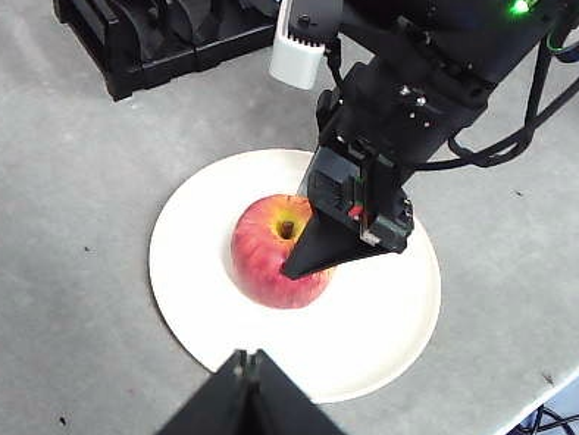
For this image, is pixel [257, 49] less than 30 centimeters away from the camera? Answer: no
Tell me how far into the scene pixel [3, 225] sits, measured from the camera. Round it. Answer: 46 centimeters
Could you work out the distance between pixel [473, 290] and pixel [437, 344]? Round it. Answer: 6 centimeters
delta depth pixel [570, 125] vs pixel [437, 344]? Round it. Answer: 15 centimeters
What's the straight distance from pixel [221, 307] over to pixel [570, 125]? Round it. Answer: 37 centimeters
